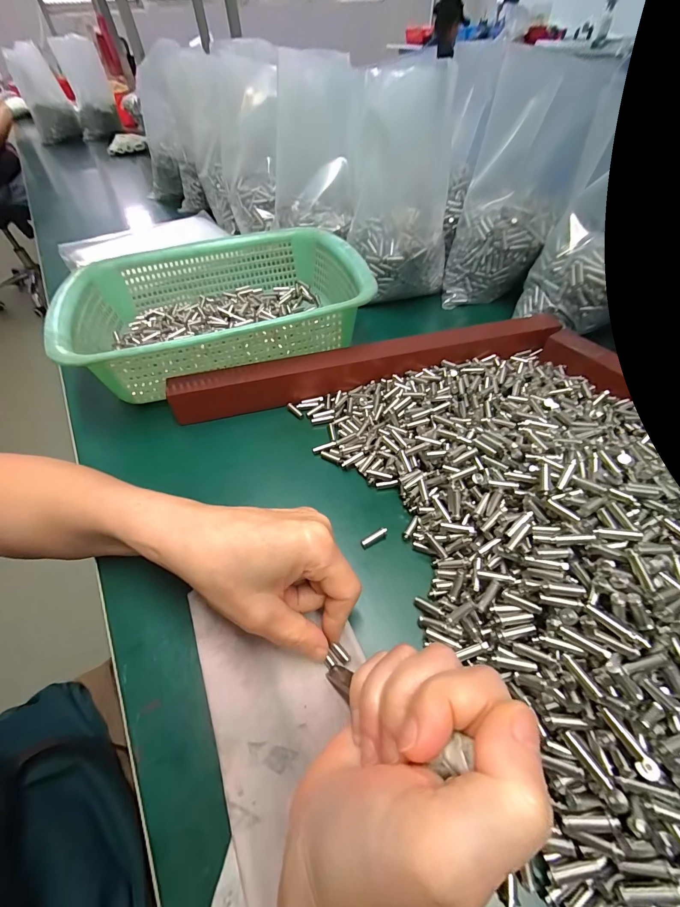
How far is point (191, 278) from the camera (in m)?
0.342
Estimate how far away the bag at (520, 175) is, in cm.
39.6
